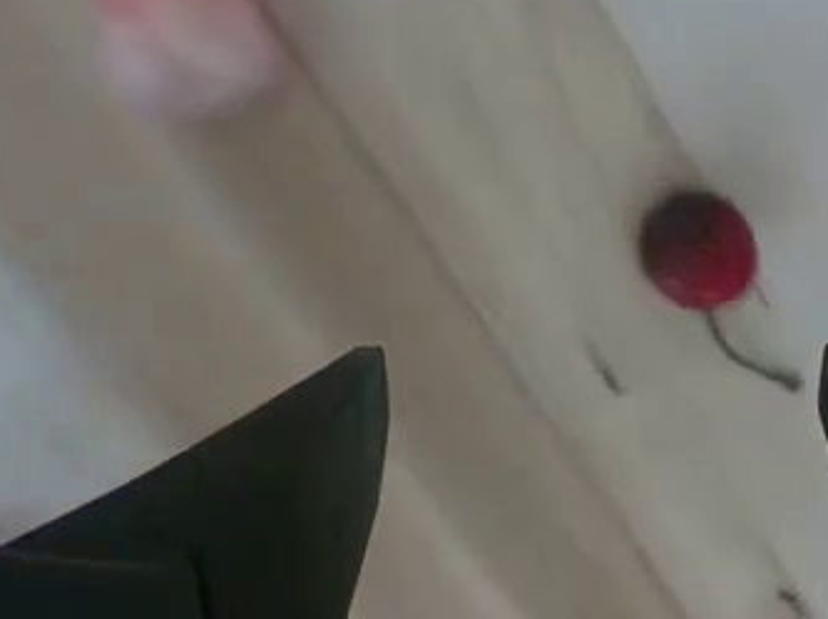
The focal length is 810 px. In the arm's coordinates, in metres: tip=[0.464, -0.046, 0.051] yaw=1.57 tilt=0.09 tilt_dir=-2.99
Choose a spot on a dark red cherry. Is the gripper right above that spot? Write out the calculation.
Dark red cherry: pixel (699, 249)
Going straight down, the gripper lands at: (584, 248)
Error right in the image ≈ 0.021 m
Error up in the image ≈ 0.003 m
Image right, in the arm's axes = (cos(yaw), sin(yaw)) = (cos(1.57), sin(1.57)) = (0.001, 1.000)
Image up, in the arm's axes = (-sin(yaw), cos(yaw)) = (-1.000, 0.001)
Move = error right * image right + error up * image up = 0.021 * (0.001, 1.000) + 0.003 * (-1.000, 0.001) = (-0.003, 0.021) m
Target = tip + move = (0.464, -0.046) + (-0.003, 0.021) = (0.461, -0.025) m
Length of the move = sqrt((-0.003)^2 + 0.021^2) = 0.021 m
Lined up (within 0.02 m)? 0.021 >= 0.02, so no
